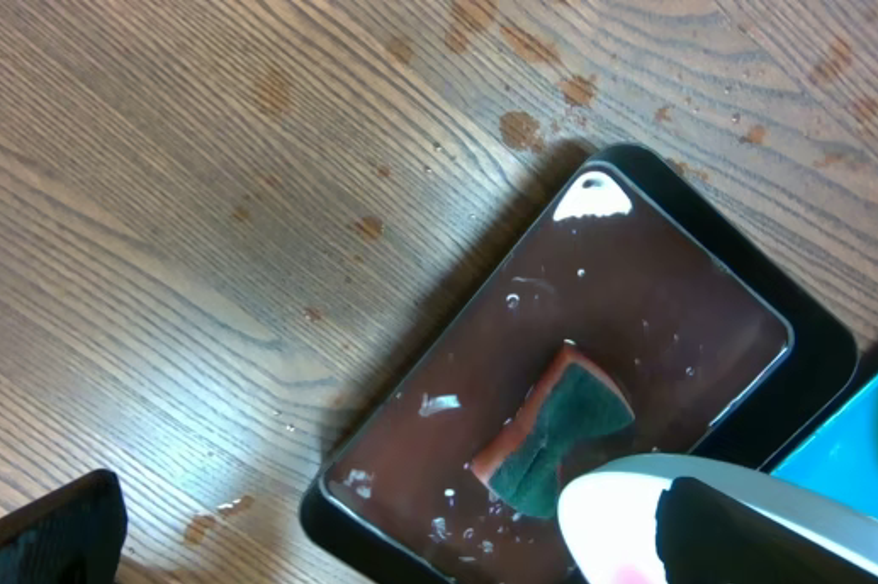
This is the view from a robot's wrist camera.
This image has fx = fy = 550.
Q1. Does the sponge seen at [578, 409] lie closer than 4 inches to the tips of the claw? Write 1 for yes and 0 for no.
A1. 0

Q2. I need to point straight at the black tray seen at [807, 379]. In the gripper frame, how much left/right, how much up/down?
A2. To center the black tray seen at [807, 379] on the tool axis, the gripper moves 9.1 inches to the right and 3.9 inches down.

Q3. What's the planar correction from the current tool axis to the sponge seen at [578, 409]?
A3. To line the gripper up with the sponge seen at [578, 409] in its own frame, it should move 4.1 inches to the right and 4.5 inches down.

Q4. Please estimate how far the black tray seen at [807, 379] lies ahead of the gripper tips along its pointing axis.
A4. Measured along the approach axis, the fingertips are short of the black tray by 7.3 inches.

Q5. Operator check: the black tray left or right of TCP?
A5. With the gripper as reference, the black tray sits to the right.

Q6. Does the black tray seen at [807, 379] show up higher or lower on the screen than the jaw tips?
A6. The black tray seen at [807, 379] is higher in the picture.

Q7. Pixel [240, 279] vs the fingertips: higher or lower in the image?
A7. In the image, pixel [240, 279] appears higher than the fingertips.

